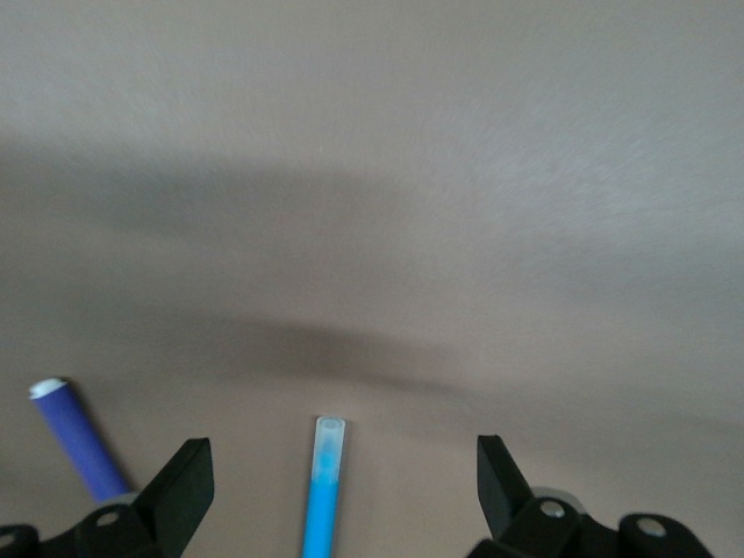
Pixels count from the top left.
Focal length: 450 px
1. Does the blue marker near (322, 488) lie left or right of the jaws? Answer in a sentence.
To reach the blue marker near (322, 488), the hand has to go left.
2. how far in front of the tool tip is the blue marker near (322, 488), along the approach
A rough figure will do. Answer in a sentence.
For the fingertips to be even with the blue marker near (322, 488), the arm must advance 7 cm.
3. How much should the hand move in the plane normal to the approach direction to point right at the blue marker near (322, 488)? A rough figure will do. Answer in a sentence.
To center the blue marker near (322, 488) on the tool axis, the gripper moves 2 cm left and 6 cm down.
